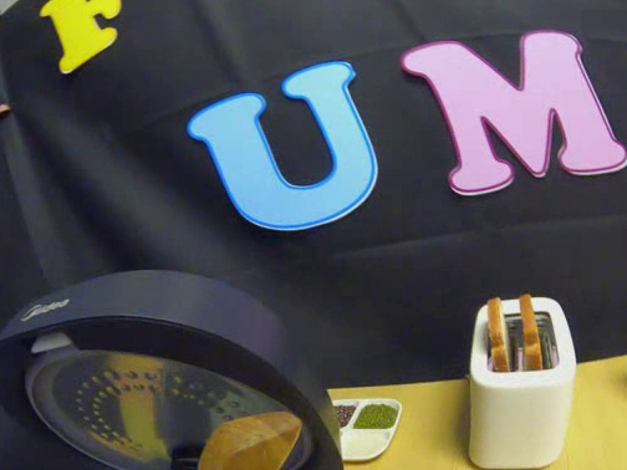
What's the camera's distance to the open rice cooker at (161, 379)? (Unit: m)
0.20
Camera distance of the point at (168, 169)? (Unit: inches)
28
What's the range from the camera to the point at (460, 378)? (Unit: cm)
70
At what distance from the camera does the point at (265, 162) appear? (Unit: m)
0.69
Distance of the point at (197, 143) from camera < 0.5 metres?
No.
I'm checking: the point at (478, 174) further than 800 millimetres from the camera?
No.
